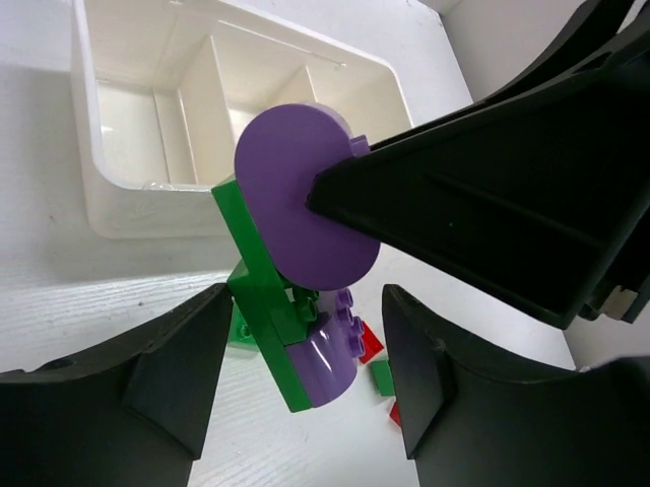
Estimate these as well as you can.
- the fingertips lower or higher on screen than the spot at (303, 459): higher
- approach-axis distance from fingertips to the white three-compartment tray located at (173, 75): 21.3 cm
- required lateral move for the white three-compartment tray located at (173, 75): left
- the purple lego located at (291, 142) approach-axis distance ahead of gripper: 2.0 cm
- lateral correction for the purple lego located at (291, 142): left 0.5 cm
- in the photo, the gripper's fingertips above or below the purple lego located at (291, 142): below
